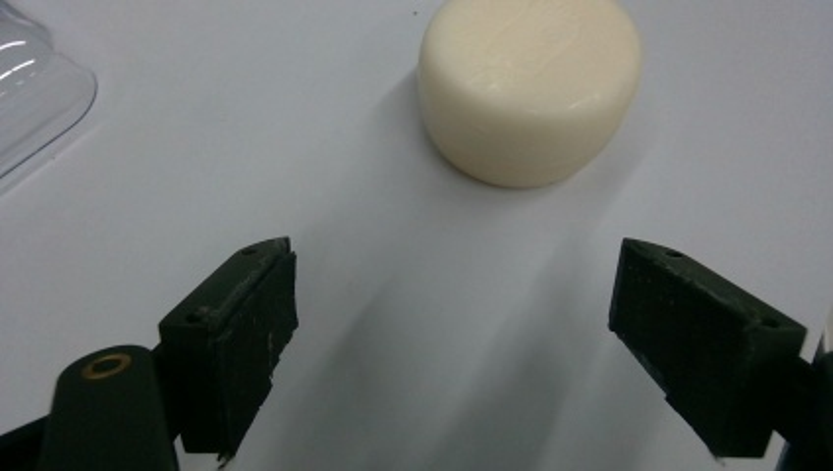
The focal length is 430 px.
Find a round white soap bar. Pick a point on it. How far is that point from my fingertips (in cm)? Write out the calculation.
Where the fingertips would meet: pixel (453, 264), depth ≈ 11.4 cm
Round white soap bar: pixel (527, 71), depth ≈ 11.5 cm
Ahead = object depth - fingertip depth = 11.5 - 11.4 = 0.1 cm
Right of the fingertips ≈ 2.0 cm
Down from the fingertips ≈ -5.2 cm
Total distance = √(ahead² + right² + down²) = √(0.1² + 2.0² + (-5.2)²) = 5.6 cm
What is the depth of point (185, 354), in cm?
6.3
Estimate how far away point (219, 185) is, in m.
0.15
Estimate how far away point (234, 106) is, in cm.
16.2
